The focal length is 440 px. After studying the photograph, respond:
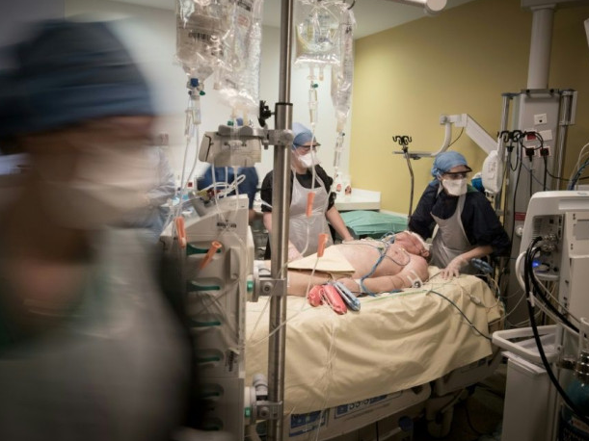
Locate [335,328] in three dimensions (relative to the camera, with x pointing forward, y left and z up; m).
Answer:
(1.83, -0.18, -0.46)

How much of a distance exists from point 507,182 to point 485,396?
1.47m

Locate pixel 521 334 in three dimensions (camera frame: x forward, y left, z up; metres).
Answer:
(1.84, -0.98, -0.49)

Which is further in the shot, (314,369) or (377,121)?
(377,121)

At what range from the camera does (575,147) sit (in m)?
3.16

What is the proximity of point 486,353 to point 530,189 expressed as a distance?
4.32ft

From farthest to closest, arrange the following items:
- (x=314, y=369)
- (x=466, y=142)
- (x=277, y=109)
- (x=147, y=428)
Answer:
(x=466, y=142)
(x=314, y=369)
(x=277, y=109)
(x=147, y=428)

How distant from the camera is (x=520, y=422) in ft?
5.68

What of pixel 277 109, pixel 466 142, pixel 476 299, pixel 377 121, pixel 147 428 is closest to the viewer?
pixel 147 428

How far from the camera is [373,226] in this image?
3.98 metres

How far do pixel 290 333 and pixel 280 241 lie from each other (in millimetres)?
637

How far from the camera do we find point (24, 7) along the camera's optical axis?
2.62 meters

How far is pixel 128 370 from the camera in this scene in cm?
77

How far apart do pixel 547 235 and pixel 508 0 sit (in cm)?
273

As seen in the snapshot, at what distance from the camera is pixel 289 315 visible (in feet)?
6.05

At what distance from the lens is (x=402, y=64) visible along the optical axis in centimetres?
456

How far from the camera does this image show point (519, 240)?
2943 millimetres

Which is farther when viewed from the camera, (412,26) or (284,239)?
(412,26)

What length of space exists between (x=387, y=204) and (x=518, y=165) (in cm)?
200

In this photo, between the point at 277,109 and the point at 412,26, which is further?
the point at 412,26

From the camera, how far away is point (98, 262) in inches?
30.5

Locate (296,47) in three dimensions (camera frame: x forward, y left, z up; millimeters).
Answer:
(1319, -7, 518)

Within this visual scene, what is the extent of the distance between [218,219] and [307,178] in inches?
67.3
